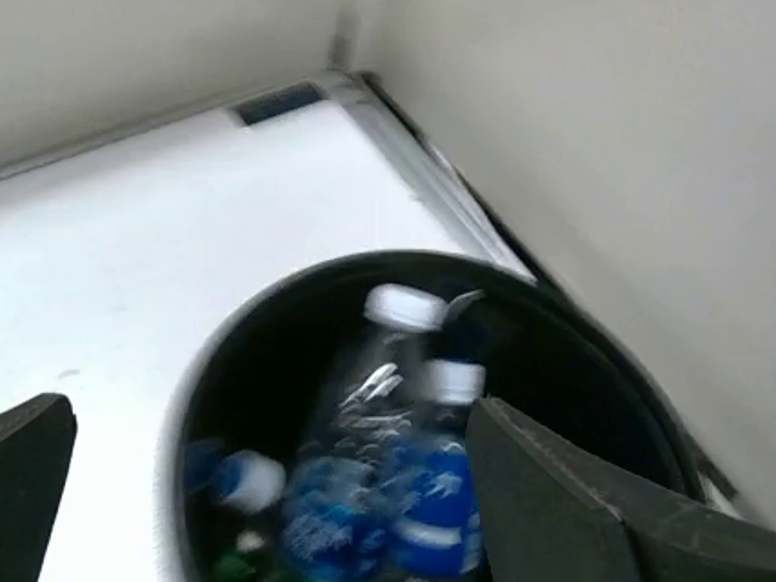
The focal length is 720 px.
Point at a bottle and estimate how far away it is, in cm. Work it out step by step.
Location: (338, 517)
Endpoints: (322, 581), (394, 285)
Size in the image = √((394 − 322)² + (581 − 285)²) = 305 px
Physical size ≈ 15.9 cm
Distance = focal length × physical size ÷ size in the image = 720 × 15.9 ÷ 305 = 37.5 cm
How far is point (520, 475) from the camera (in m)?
0.117
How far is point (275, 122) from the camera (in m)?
0.770
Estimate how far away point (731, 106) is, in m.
0.529
